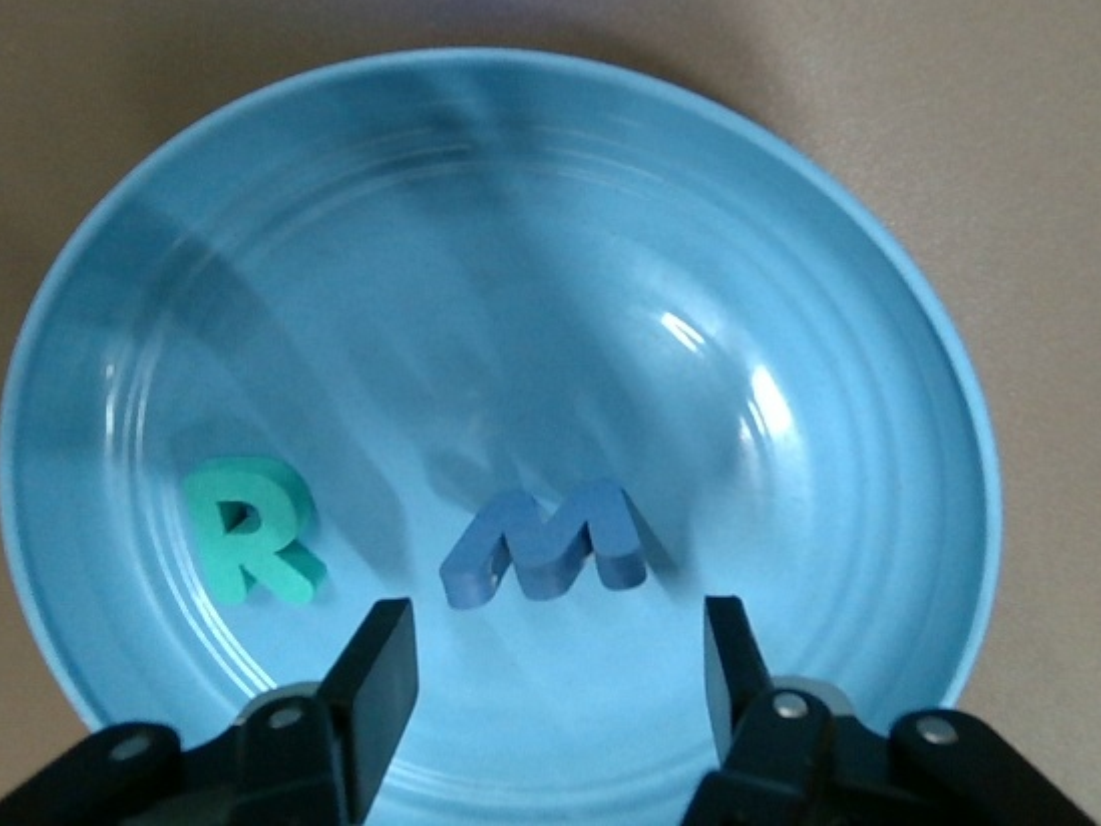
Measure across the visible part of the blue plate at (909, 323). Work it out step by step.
Actual size ~ 18.8 cm
Edge pixels: (1, 437), (993, 437)
Apparent size = 993 - 1 = 992 px
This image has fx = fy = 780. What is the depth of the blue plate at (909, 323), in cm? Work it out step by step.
Depth = focal length * actual size / apparent size = 780 * 18.8 / 992 = 14.8 cm
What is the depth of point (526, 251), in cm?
14.9
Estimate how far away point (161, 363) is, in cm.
15.5
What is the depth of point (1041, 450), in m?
0.168
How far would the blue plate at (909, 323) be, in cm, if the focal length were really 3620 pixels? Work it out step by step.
Depth = focal length * actual size / apparent size = 3620 * 18.8 / 992 = 68.6 cm
